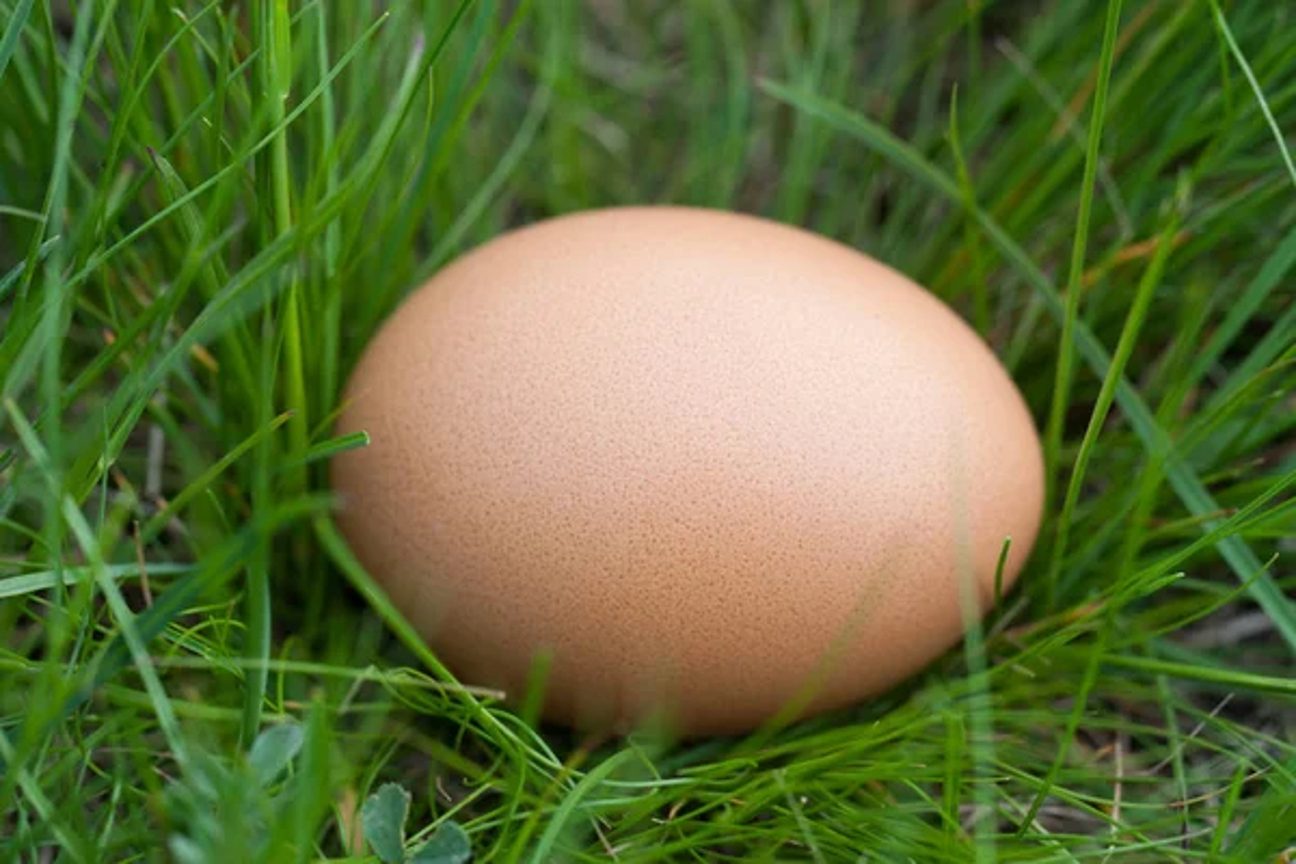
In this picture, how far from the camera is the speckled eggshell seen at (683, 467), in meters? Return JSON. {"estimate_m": 0.154}
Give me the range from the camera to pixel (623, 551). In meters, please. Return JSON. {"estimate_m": 0.154}
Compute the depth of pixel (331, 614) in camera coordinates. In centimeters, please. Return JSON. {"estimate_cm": 17.9}
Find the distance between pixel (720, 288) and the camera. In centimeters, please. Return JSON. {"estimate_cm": 16.2}
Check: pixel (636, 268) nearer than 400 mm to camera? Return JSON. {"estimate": true}
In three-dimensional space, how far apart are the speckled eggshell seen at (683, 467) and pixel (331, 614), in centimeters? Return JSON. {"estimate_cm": 4.3}
